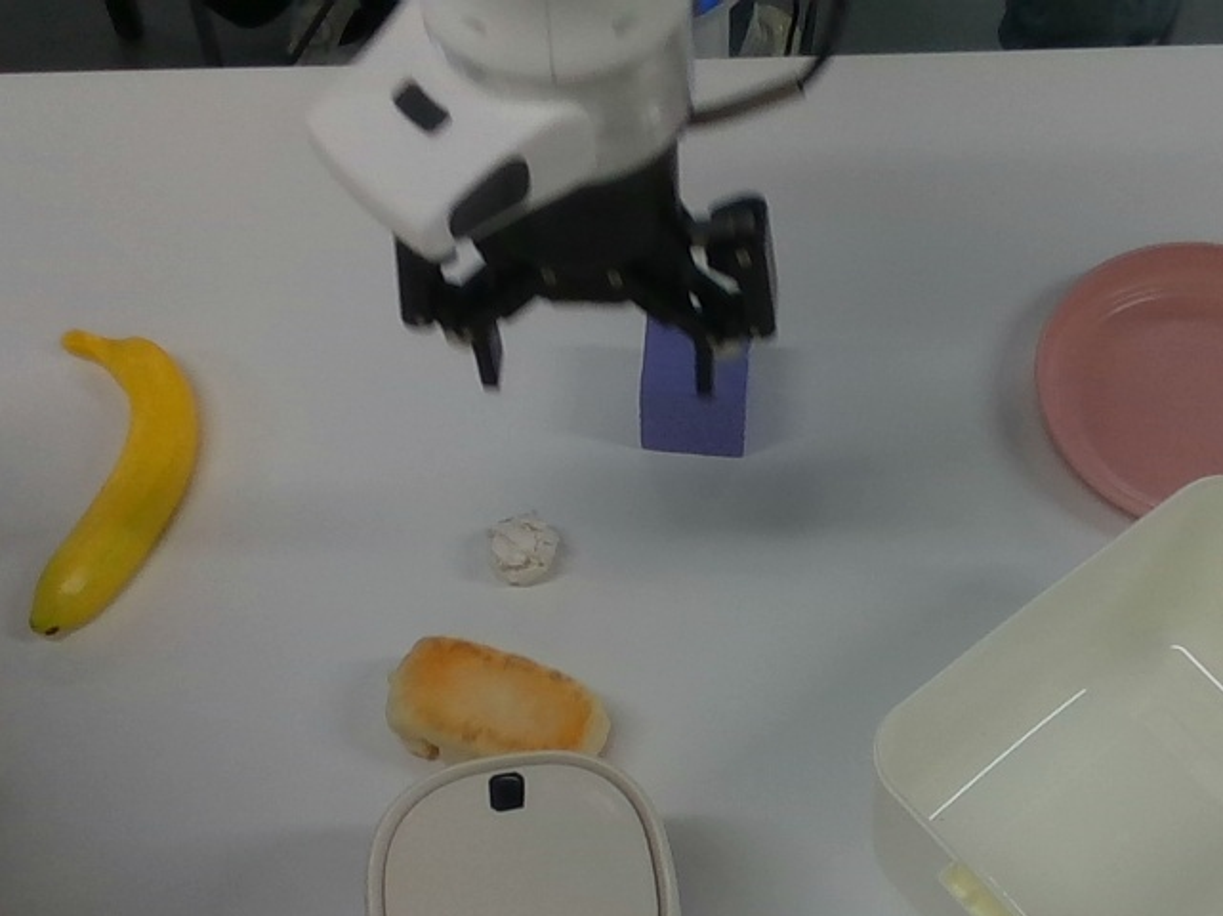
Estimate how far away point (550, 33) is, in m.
0.512
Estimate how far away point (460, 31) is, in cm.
52.1
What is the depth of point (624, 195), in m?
0.592
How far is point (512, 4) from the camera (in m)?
0.504
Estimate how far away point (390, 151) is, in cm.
53.7
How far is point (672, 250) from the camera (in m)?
0.646
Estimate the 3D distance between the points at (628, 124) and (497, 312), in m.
0.141
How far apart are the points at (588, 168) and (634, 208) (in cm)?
4.0
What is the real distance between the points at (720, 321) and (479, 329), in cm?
9.8
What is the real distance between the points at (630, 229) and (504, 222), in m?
0.045
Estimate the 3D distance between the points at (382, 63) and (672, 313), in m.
0.162
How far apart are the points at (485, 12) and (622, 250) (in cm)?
11.9
